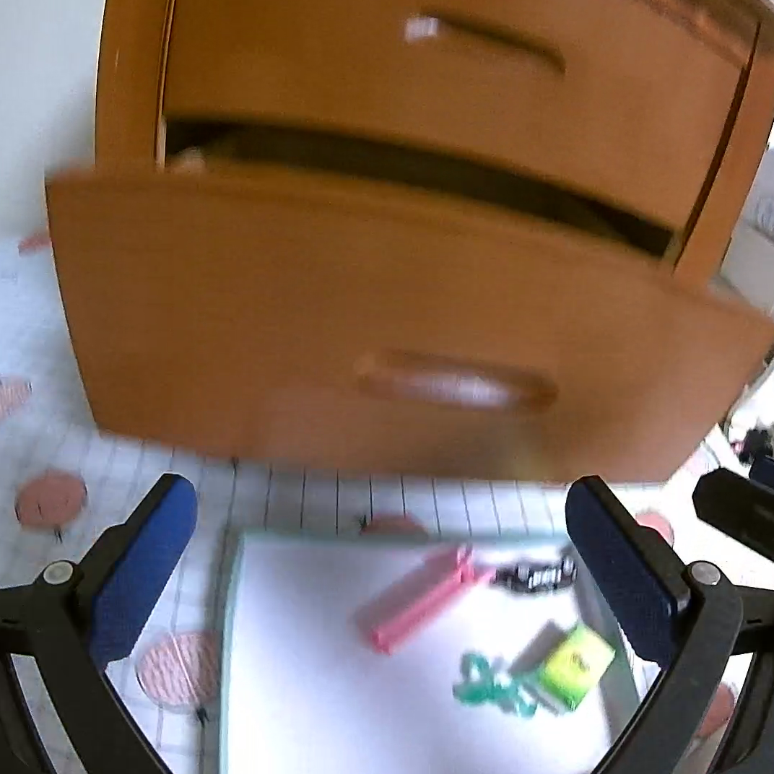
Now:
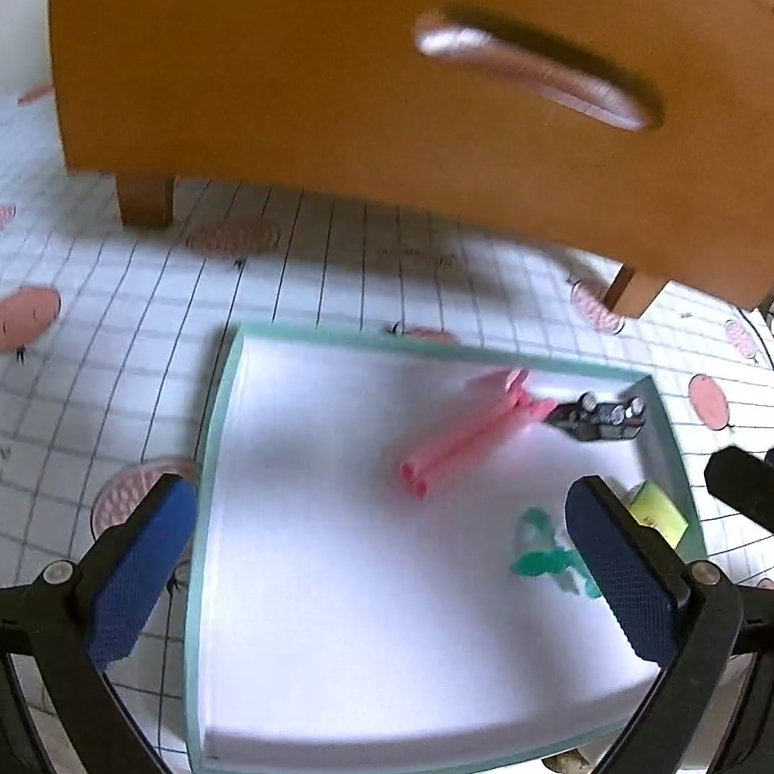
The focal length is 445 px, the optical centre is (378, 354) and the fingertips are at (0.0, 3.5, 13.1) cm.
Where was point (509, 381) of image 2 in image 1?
[459, 555]
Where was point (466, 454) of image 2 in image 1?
[422, 616]
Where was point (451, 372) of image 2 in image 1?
[411, 553]
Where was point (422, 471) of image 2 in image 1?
[386, 632]
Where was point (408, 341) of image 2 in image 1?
[375, 532]
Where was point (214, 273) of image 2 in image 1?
[214, 469]
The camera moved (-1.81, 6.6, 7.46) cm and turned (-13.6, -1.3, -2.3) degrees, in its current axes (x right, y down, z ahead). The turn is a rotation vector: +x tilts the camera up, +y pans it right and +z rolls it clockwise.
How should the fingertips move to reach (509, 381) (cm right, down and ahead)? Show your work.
Match in image 1: (459, 555)
Lens distortion: too large to triangulate
Estimated depth ≈ 28.5 cm
Right of the camera ≈ 8.6 cm
Down from the camera ≈ 1.8 cm
Offset = (right, down, depth) − fingertips = (8.6, 1.8, 28.5) − (0.0, 3.5, 13.1) = (8.6, -1.7, 15.4) cm
Is that point where the fingertips would close? no
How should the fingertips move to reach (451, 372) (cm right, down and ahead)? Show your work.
Match in image 1: (411, 553)
Lens distortion: too large to triangulate
Estimated depth ≈ 28.1 cm
Right of the camera = (x − centre x) × depth / focal length = (451 − 378) × 28.1 / 445 = 4.6 cm
Down from the camera = (y − centre y) × depth / focal length = (372 − 354) × 28.1 / 445 = 1.1 cm
Offset = (right, down, depth) − fingertips = (4.6, 1.1, 28.1) − (0.0, 3.5, 13.1) = (4.6, -2.4, 15.0) cm
Is that point where the fingertips would close? no
